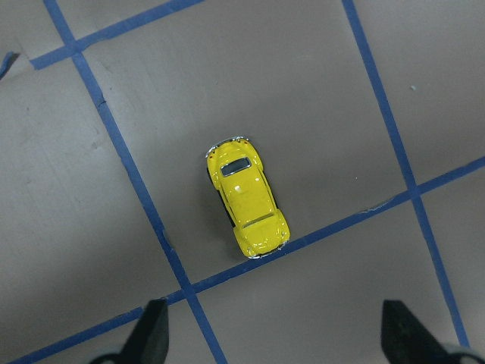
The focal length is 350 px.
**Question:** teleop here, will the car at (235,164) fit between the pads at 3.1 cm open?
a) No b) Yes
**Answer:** a

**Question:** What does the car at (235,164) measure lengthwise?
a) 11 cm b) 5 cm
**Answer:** a

